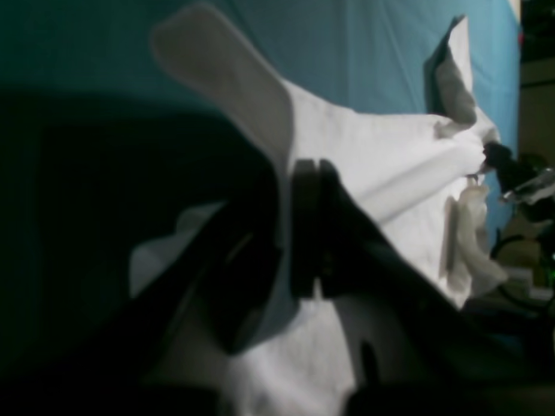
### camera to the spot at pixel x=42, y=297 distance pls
Depth: 11.6 cm.

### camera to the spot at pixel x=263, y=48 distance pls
Depth: 18.2 cm.

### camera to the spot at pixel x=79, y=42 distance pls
Depth: 12.0 cm.

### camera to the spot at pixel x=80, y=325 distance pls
Depth: 12.4 cm.

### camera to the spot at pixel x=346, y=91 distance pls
Depth: 24.6 cm.

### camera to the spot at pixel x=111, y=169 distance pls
Depth: 13.1 cm.

